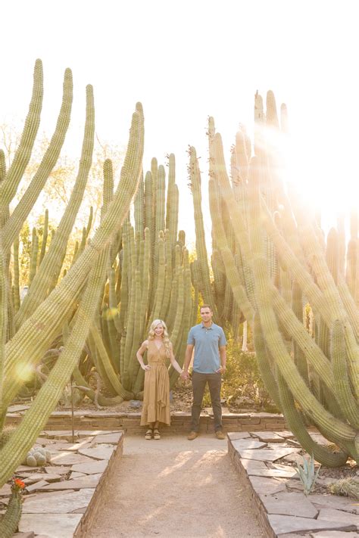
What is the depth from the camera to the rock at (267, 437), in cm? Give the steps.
Edge pixels: (252, 436), (283, 437)
True span across the line of sight ≈ 35.6 cm
Apparent span = sqrt((283 - 252)^2 + (437 - 436)^2) = 31 px
Focal length ≈ 630 px
Depth = focal length * true span / apparent span = 630 * 35.6 / 31 = 723.5 cm
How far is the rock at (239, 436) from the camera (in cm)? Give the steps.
Edge pixels: (227, 436), (249, 435)
True span across the line of sight ≈ 26.9 cm
Apparent span = sqrt((249 - 227)^2 + (436 - 435)^2) = 22 px
Depth = focal length * true span / apparent span = 630 * 26.9 / 22 = 770.3 cm
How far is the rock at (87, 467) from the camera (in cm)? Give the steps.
Edge pixels: (73, 464), (105, 468)
True span across the line of sight ≈ 30.9 cm
Apparent span = sqrt((105 - 73)^2 + (468 - 464)^2) = 32 px
Depth = focal length * true span / apparent span = 630 * 30.9 / 32 = 608.3 cm
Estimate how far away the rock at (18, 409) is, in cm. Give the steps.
Edge pixels: (8, 409), (28, 408)
True span across the line of sight ≈ 29.9 cm
Apparent span = sqrt((28 - 8)^2 + (409 - 408)^2) = 20 px
Depth = focal length * true span / apparent span = 630 * 29.9 / 20 = 941.9 cm
